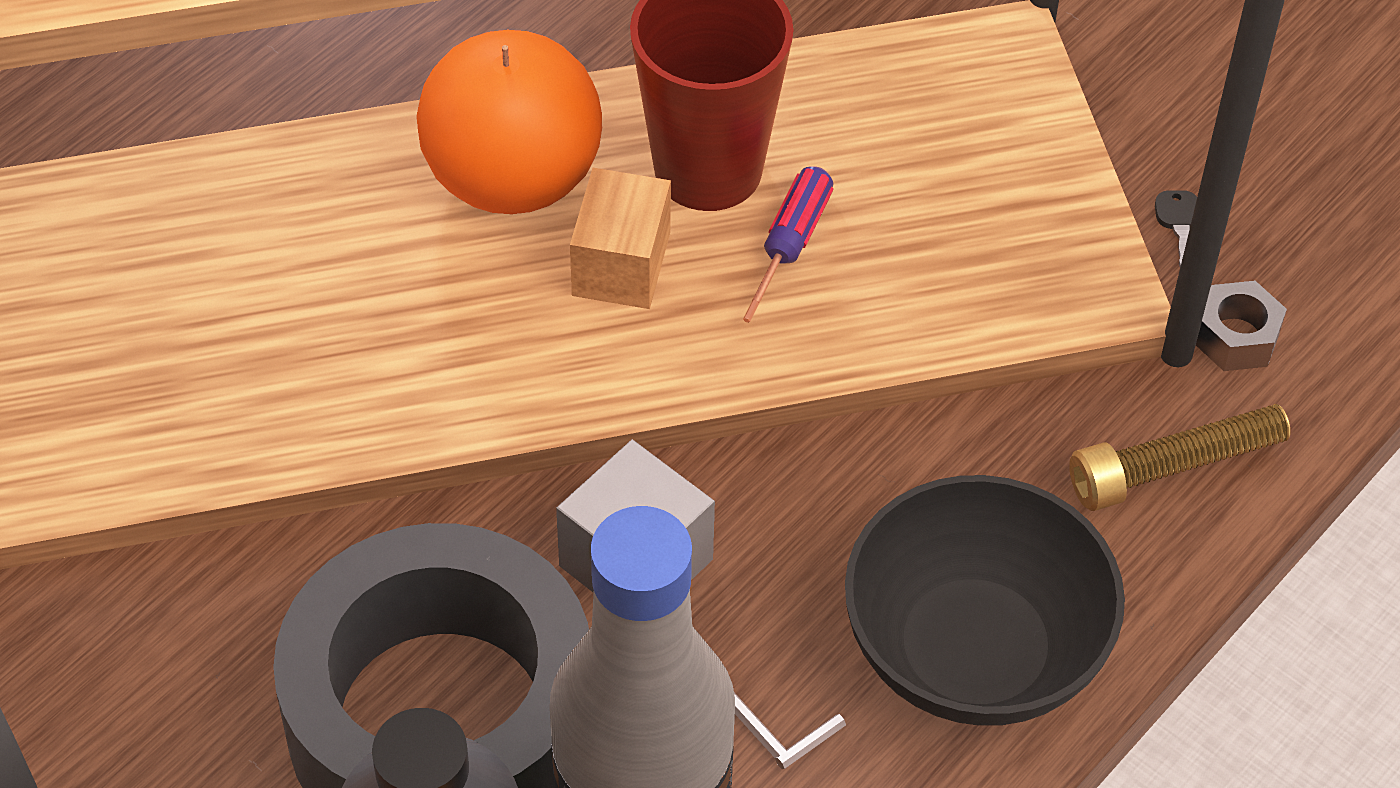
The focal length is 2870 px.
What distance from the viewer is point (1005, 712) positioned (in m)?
1.039

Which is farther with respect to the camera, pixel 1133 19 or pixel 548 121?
pixel 1133 19

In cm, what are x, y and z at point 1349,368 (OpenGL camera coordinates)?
(26.7, 1.0, -118.1)

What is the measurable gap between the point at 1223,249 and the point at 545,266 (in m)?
0.287

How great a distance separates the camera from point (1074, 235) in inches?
47.30

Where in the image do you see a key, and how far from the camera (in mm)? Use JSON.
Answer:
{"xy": [1176, 214], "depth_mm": 1223}

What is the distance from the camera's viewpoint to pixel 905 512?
1.097 metres

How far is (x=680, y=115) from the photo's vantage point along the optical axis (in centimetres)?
115.0

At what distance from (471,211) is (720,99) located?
13.1 centimetres

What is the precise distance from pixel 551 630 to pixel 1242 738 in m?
1.056

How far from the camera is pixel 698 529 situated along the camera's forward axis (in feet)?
3.583

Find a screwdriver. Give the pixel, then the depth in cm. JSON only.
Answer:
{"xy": [794, 224], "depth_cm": 118.3}

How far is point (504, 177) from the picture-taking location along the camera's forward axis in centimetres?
115.9

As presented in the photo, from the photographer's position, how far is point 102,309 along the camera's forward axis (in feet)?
3.846

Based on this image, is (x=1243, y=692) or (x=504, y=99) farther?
(x=1243, y=692)

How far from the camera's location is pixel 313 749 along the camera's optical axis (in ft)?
3.340

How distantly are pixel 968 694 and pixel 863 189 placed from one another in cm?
24.0

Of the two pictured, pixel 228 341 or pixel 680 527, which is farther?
pixel 228 341

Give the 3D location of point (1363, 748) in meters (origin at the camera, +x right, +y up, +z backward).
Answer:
(0.461, -0.246, -1.996)
